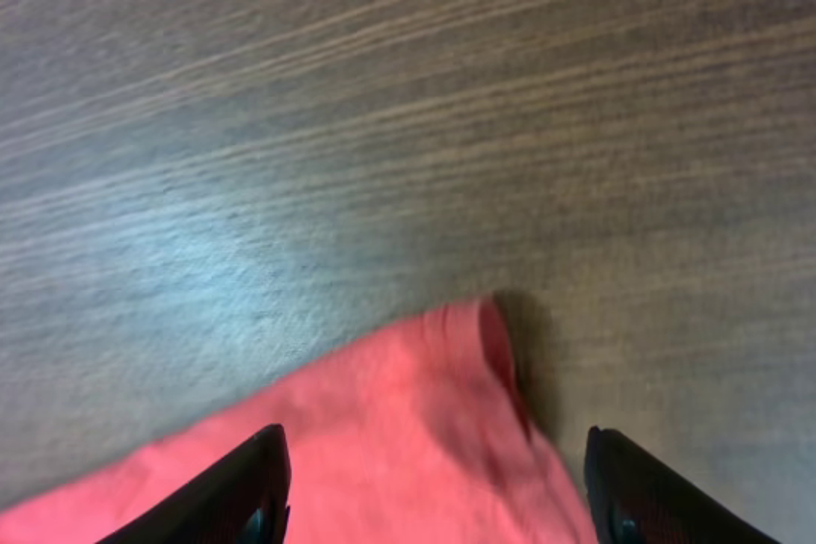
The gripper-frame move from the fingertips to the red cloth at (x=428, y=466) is 0 in to the left, 1 in down and 1 in forward.
